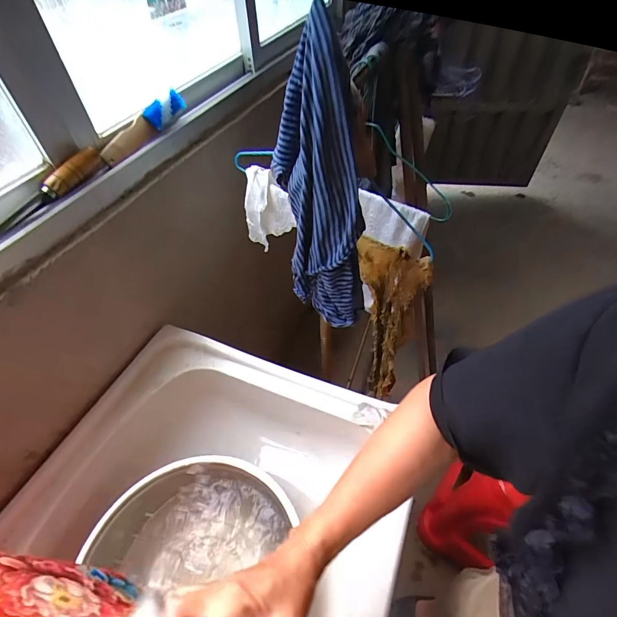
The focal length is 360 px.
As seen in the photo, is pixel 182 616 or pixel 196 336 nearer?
pixel 182 616

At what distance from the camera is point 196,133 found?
79.5 centimetres

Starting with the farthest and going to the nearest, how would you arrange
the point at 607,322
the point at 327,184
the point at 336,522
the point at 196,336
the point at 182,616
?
the point at 196,336, the point at 327,184, the point at 336,522, the point at 182,616, the point at 607,322

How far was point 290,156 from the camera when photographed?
0.476 metres

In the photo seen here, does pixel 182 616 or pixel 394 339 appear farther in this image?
pixel 394 339

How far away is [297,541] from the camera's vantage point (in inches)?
13.54

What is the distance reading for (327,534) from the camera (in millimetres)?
340

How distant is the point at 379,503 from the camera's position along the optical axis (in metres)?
0.357

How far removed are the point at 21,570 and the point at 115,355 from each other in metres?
0.441

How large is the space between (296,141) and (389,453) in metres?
0.396

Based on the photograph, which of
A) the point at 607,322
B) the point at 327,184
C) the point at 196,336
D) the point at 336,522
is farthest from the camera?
the point at 196,336

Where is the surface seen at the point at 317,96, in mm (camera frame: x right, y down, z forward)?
(10, -240, 405)

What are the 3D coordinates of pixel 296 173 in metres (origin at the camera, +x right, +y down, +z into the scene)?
(-0.016, -0.175, 0.462)

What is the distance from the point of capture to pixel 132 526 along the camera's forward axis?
64.9 centimetres

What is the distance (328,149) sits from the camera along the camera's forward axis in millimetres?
440

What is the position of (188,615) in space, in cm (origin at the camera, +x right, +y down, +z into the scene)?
(-9.7, 24.8, 29.2)

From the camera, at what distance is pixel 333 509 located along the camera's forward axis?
35.5cm

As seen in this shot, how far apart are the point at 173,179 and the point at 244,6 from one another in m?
0.437

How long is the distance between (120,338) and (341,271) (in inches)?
19.79

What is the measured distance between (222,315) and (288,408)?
1.993ft

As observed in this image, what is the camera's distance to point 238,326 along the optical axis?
126.8 centimetres

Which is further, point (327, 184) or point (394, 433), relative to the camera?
point (327, 184)

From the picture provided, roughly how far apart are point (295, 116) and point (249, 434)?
65.7cm
